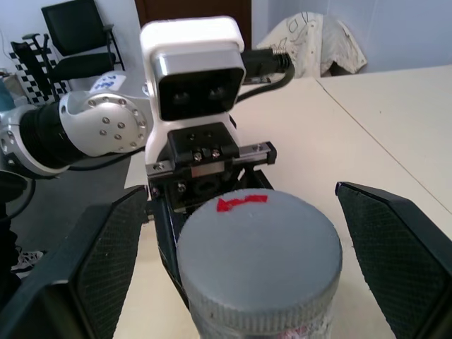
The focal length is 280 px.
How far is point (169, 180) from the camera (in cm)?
14.7
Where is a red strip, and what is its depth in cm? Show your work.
Position in the image: (224, 206)
Edge pixels: (217, 205), (267, 199)
Size in the image = sqrt((267 - 217)**2 + (205 - 199)**2) = 50 px
Actual size ~ 1.7 cm
Depth = focal length * actual size / size in the image = 280 * 1.7 / 50 = 9.5 cm
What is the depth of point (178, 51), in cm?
11.7
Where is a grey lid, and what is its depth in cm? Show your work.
Position in the image: (261, 264)
Edge pixels: (179, 261), (341, 261)
Size in the image = 341 - 179 = 162 px
Actual size ~ 4.4 cm
Depth = focal length * actual size / size in the image = 280 * 4.4 / 162 = 7.6 cm
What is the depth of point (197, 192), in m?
0.157
